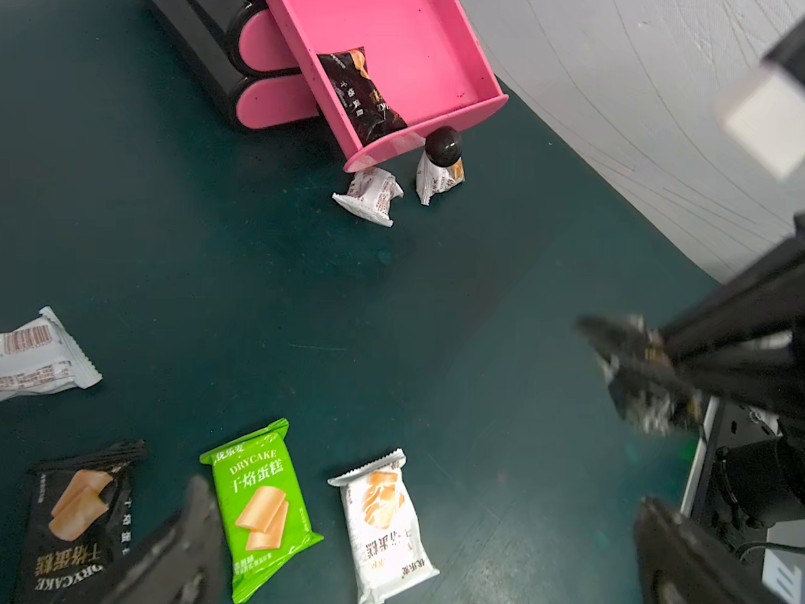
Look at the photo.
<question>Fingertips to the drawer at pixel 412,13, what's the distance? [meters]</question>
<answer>0.382 meters</answer>
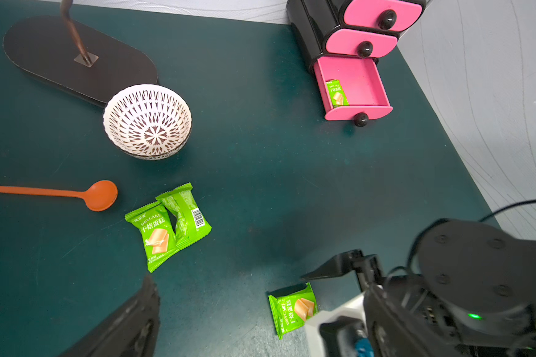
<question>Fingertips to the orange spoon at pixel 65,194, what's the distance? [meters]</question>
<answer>0.327 meters</answer>
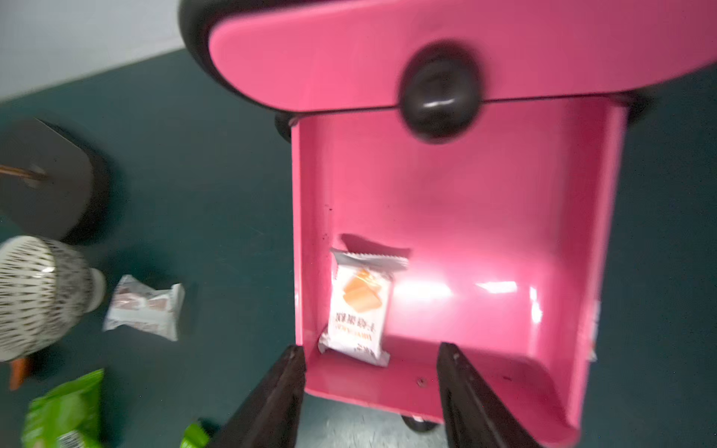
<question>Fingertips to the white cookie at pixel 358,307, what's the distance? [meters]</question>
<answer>0.085 meters</answer>
